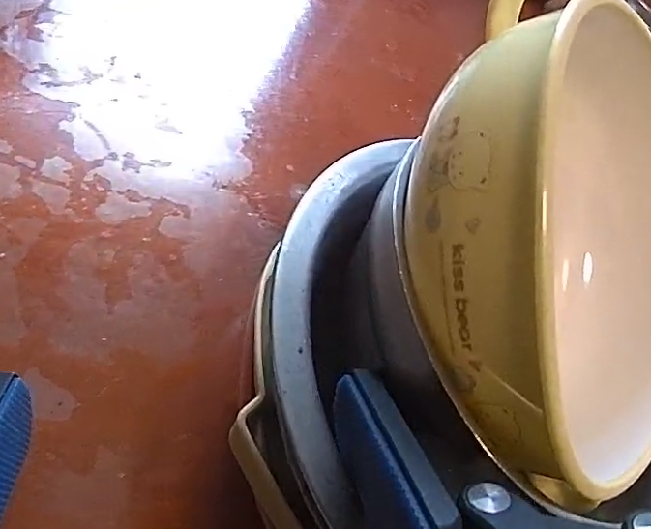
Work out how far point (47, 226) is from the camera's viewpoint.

18.2cm

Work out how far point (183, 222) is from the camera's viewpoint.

21.0cm

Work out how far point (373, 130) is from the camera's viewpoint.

29.8cm

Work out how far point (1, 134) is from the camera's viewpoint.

19.0cm

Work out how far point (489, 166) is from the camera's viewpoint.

9.1cm

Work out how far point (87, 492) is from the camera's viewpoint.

14.6cm

